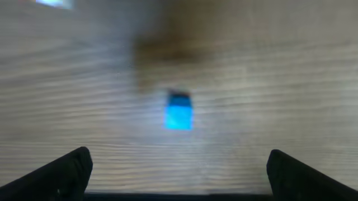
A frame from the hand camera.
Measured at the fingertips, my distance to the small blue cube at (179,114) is 82 millimeters.
